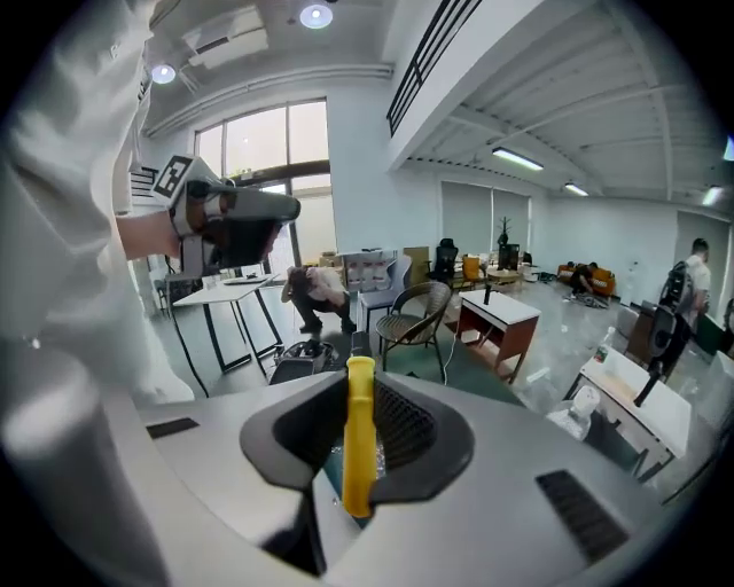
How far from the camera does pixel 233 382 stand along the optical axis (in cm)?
122.3

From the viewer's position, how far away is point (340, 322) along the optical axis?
2.191 m

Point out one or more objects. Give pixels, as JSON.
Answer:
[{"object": "yellow-handled screwdriver", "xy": [358, 441]}]

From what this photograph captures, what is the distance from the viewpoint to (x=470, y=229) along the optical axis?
3.986 m

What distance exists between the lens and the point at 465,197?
3.703 m

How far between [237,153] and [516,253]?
7331mm

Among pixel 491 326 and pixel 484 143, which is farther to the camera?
pixel 484 143

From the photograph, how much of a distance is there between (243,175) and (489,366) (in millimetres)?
5367

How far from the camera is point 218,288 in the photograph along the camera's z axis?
1.299m

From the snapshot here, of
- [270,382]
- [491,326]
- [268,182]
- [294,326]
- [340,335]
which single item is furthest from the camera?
[268,182]

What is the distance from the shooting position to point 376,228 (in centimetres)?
368.4

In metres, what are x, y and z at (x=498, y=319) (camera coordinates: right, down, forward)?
(0.996, 0.230, 1.071)

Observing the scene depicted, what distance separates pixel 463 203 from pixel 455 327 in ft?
11.029

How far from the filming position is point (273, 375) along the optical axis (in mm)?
1192

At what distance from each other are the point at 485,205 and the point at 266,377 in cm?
568.3

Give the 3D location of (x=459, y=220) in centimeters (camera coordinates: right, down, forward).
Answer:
(244.6, -170.2, 388.3)

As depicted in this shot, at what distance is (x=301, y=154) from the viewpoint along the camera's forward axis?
3214mm

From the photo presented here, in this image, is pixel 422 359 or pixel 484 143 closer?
pixel 422 359
